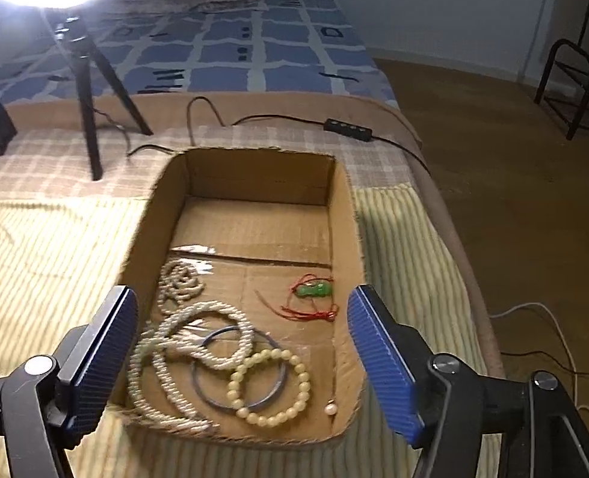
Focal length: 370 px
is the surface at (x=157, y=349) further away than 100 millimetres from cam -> yes
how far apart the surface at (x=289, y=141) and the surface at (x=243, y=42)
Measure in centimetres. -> 45.8 centimetres
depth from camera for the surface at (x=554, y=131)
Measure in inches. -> 51.0 inches
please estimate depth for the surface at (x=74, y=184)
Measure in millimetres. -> 395 millimetres
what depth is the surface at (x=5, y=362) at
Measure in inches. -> 9.4 inches
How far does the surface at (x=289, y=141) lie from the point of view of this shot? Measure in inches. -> 18.9 inches
